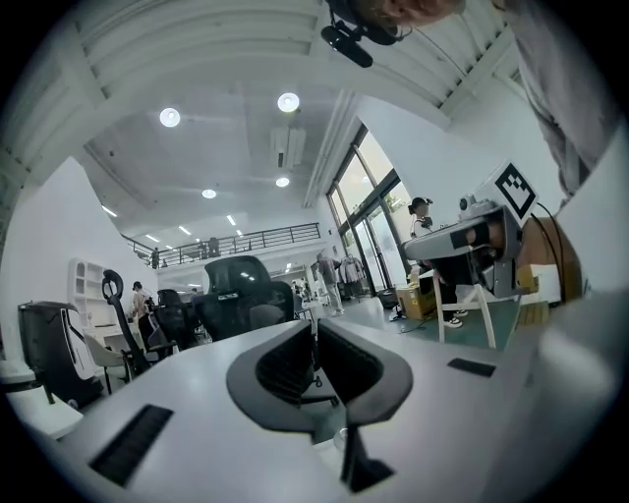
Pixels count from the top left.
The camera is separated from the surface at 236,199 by 5.5 m.
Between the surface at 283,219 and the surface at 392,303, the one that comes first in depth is the surface at 392,303.
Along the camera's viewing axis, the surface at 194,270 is 4.7 m out.
